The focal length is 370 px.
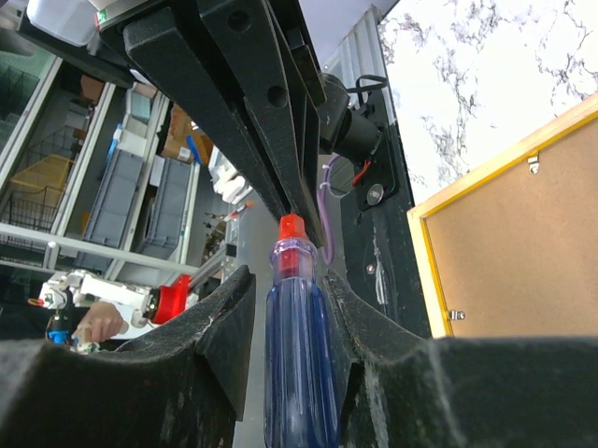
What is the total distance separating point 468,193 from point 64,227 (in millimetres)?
1970

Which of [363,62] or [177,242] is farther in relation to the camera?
[177,242]

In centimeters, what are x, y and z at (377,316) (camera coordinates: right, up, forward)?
(1.9, -2.3, 9.2)

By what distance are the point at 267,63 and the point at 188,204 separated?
7.284 ft

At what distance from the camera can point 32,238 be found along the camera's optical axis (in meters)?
1.700

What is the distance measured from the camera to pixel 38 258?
2.020 meters

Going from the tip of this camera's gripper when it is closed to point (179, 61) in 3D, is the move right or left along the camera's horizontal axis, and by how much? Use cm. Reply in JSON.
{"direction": "left", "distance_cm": 3.8}

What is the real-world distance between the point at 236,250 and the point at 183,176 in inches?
63.49

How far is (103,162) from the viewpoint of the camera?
2143 mm

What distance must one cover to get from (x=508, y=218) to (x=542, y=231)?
32 millimetres

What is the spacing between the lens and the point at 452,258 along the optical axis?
0.360 m

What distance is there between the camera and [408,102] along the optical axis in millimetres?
496

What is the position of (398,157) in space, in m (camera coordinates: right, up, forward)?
(0.128, 0.092, 0.486)

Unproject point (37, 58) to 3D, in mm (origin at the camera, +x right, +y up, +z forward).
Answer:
(-1586, 1012, 2172)

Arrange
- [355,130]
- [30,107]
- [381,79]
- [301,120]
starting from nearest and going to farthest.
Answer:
[301,120]
[355,130]
[381,79]
[30,107]

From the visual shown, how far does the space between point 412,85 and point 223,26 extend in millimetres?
436

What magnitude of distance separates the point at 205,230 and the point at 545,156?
2.195 meters

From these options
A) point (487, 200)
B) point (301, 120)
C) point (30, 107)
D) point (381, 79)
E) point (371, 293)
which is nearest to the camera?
point (301, 120)

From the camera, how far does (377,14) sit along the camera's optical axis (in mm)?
640

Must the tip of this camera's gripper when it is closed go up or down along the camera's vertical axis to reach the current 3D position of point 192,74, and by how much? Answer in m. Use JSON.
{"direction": "up", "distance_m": 0.076}

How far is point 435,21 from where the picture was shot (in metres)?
0.493

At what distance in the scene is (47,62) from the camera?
7.100 ft

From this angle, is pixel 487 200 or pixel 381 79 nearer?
pixel 487 200

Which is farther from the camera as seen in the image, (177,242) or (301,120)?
(177,242)

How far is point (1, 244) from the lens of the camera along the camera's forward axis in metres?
1.940

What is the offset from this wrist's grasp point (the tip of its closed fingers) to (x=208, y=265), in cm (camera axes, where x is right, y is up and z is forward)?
(-23.7, -8.2, 80.5)

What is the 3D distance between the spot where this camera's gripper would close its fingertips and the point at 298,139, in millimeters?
67
